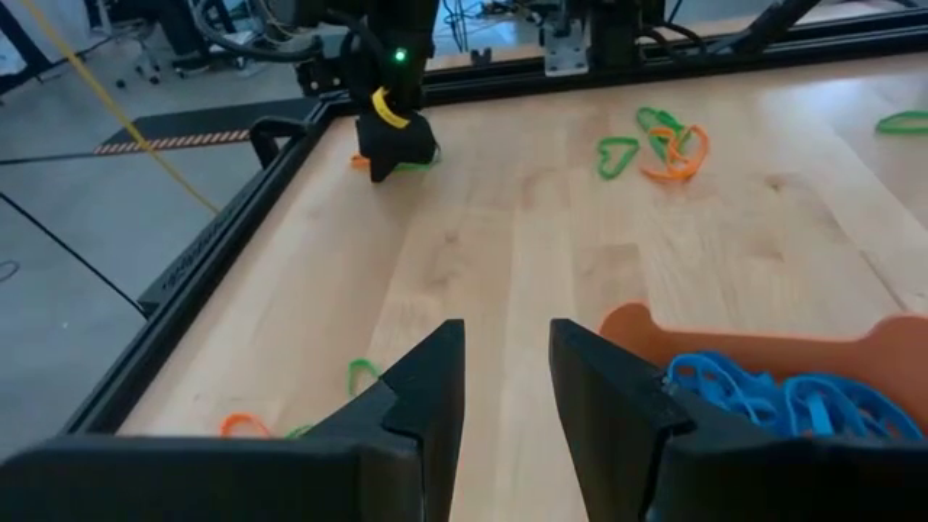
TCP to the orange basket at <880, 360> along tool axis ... 9.6 centimeters
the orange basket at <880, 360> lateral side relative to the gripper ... right
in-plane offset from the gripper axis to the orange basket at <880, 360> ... 18.5 centimeters to the right, 6.2 centimeters down
